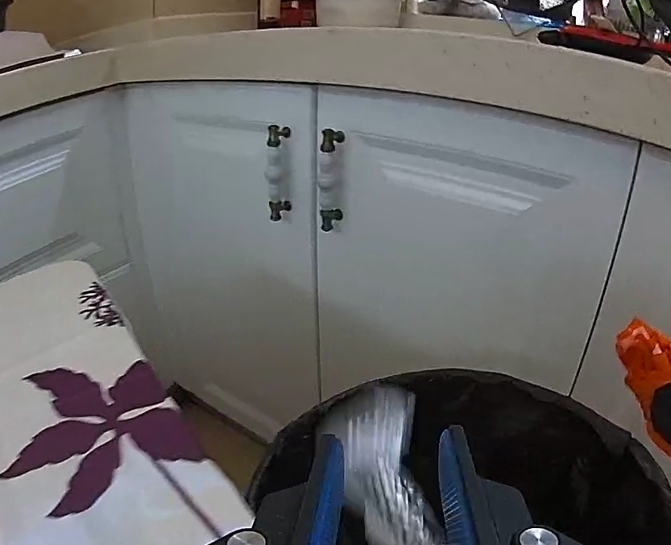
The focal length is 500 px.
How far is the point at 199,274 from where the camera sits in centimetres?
78.2

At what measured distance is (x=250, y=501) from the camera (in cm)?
26.4

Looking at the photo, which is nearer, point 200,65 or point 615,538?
point 615,538

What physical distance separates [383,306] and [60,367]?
0.394 metres

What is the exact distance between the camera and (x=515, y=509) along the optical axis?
3.22 inches

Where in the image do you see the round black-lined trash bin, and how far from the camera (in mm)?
[642, 479], 265 mm

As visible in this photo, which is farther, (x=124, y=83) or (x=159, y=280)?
(x=159, y=280)

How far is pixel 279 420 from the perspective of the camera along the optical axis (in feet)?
2.711

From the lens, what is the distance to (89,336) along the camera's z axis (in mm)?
298

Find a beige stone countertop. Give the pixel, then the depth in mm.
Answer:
[384,60], 437 mm

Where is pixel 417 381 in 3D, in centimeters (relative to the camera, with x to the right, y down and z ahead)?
(6.2, 8.3, 36.8)

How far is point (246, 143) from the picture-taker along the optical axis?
60.9cm

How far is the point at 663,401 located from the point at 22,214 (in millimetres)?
788

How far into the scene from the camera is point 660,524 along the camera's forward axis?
233 millimetres

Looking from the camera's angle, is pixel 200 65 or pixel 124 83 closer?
pixel 200 65

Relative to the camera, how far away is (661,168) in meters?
0.345

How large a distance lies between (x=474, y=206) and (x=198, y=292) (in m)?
0.505

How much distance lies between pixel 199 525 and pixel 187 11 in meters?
0.924

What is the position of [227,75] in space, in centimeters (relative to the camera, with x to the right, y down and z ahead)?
(-13.6, -24.3, 56.6)
